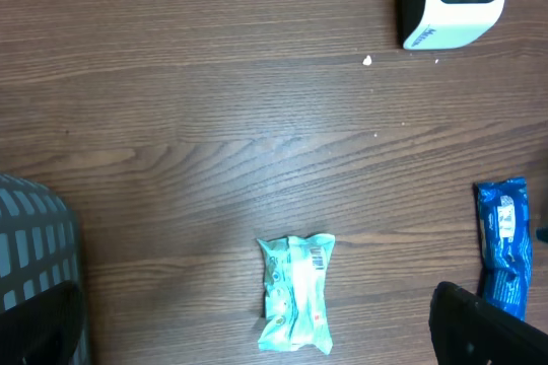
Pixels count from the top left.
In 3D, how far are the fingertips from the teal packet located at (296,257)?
0.266 m
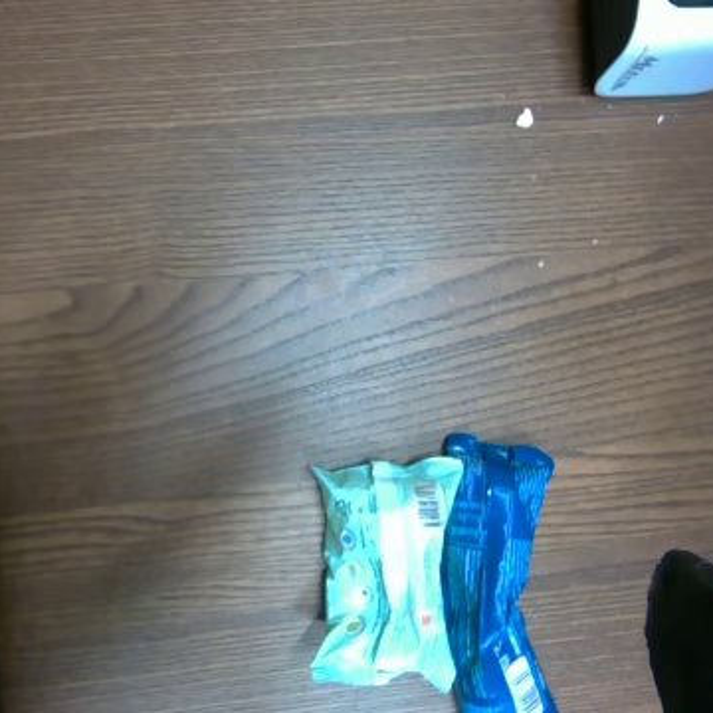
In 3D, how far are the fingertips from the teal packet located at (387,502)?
0.266 m
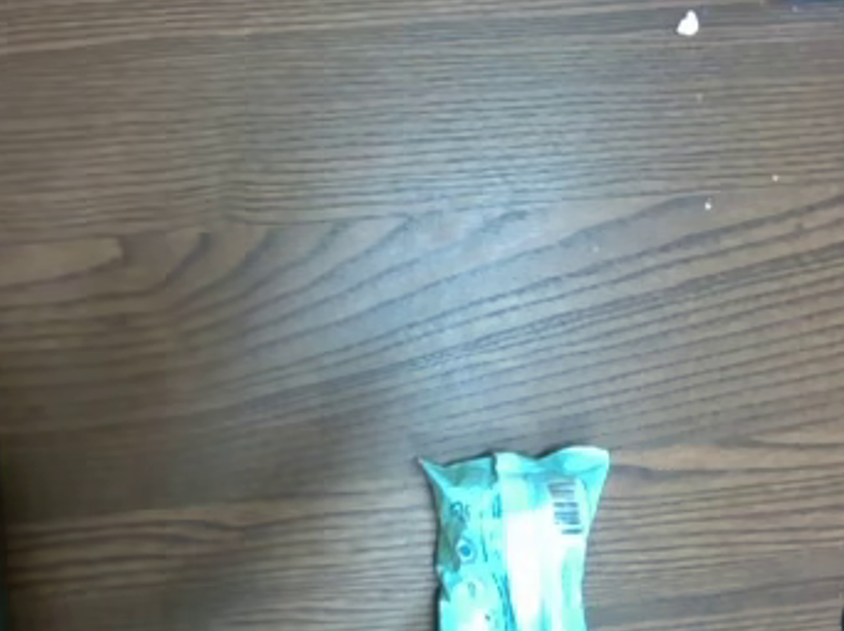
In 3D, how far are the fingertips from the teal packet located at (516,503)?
0.267 m
